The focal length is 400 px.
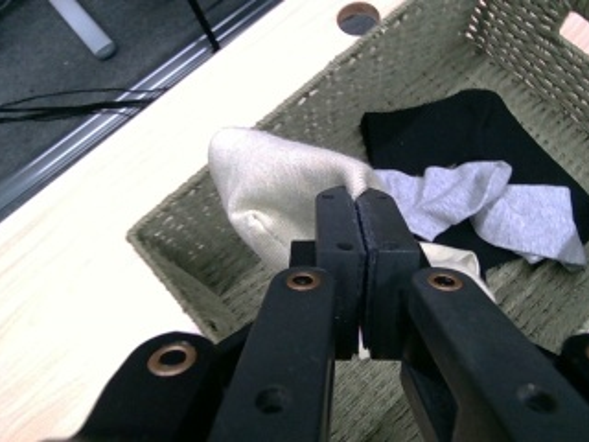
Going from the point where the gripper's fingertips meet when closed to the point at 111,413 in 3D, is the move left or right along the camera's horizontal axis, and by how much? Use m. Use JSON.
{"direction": "left", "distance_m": 0.042}

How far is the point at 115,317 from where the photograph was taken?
386mm

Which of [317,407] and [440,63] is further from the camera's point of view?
[440,63]

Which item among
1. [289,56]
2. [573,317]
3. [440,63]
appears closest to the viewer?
[573,317]

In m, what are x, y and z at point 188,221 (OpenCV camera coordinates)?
(-0.081, 0.001, 0.317)

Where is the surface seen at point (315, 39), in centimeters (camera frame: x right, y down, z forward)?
(2.5, -20.7, 45.5)

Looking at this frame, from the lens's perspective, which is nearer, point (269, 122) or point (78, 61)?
point (269, 122)

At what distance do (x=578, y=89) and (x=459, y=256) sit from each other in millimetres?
203

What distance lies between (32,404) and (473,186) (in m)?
0.440

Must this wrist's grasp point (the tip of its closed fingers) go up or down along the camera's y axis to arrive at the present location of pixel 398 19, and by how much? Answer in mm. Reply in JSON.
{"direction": "up", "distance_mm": 167}

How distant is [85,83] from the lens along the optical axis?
131.7 cm

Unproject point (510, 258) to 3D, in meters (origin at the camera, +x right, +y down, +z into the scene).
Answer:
(0.190, 0.033, 0.337)

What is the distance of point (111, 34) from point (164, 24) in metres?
0.181

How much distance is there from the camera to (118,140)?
0.445 meters

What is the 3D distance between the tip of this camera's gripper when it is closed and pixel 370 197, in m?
0.011

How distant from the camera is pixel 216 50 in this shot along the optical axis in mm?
1250

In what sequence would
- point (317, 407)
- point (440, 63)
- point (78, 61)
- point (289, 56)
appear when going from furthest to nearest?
point (78, 61)
point (289, 56)
point (440, 63)
point (317, 407)

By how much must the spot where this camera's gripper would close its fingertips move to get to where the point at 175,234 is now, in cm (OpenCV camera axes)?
(-10.9, 0.9, 20.5)

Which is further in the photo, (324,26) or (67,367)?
(324,26)

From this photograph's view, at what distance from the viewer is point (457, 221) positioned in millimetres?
324

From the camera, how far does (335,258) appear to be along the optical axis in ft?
0.278

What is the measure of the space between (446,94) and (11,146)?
1346mm

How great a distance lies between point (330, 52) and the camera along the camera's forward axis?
0.447 metres

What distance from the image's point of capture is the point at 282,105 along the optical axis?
11.65 inches

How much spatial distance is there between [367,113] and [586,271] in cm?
24.7

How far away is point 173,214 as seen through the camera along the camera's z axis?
0.297 metres

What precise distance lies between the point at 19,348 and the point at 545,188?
1.670ft
